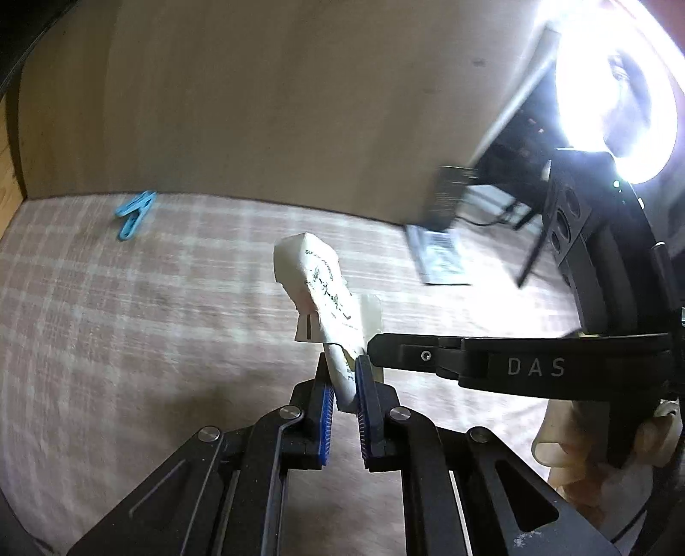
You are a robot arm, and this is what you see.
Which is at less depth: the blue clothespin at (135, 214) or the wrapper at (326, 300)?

Looking at the blue clothespin at (135, 214) and the wrapper at (326, 300), what sits nearer the lens is the wrapper.

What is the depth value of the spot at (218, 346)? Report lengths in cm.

The spot at (218, 346) sits 16.8 cm from the camera.

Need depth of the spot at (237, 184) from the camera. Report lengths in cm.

The camera is separated from the spot at (237, 184) by 22.2 cm.

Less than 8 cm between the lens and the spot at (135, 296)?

no

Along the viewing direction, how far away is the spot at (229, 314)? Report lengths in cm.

Along the camera's viewing axis, the spot at (229, 314) is 18.1 cm out.

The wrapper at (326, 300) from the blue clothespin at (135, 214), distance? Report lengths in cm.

Between the wrapper at (326, 300) and the blue clothespin at (135, 214), the distance is 21.8 cm.

